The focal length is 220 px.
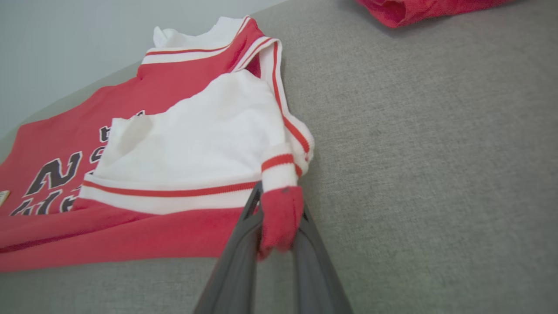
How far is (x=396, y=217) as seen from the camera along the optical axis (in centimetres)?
11.1

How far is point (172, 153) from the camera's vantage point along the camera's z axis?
0.157 metres

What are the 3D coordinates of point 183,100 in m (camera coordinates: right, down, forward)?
(-0.082, -0.049, 0.185)

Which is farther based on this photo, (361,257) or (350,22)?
(350,22)

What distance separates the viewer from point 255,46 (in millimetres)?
194

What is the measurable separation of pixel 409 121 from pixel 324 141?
5.5 cm

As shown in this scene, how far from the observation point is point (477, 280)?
88 millimetres

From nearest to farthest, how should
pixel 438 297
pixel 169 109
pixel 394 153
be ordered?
pixel 438 297, pixel 394 153, pixel 169 109

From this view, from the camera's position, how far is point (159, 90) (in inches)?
8.96

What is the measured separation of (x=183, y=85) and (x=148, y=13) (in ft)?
1.410

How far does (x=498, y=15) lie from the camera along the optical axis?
0.166 metres

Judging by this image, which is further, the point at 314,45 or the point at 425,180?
the point at 314,45

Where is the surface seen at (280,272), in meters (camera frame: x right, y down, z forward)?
(0.001, 0.060, 0.112)

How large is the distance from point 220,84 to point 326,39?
0.116m

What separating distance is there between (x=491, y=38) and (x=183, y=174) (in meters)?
0.249

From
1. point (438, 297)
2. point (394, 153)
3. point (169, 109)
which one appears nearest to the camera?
point (438, 297)

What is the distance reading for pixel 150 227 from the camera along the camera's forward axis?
132 mm

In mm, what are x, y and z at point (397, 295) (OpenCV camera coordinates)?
(53, 62, 94)

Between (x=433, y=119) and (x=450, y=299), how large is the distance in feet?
0.323

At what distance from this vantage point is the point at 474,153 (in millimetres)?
116

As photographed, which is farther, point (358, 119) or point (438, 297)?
point (358, 119)

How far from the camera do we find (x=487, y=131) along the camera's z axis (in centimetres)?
12.0

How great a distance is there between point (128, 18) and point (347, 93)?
596 mm
